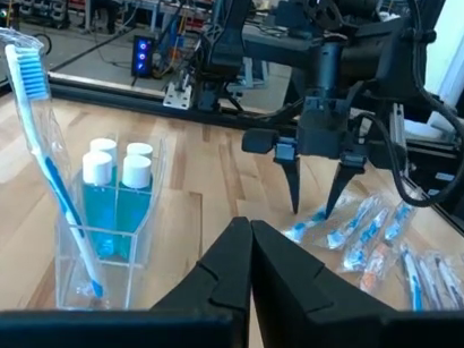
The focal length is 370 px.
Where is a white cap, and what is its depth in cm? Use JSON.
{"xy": [136, 164], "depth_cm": 29.6}
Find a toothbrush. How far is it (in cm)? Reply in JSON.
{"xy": [27, 74], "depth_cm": 19.1}
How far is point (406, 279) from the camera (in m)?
0.379
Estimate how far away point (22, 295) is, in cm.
27.4
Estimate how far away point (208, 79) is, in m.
0.692
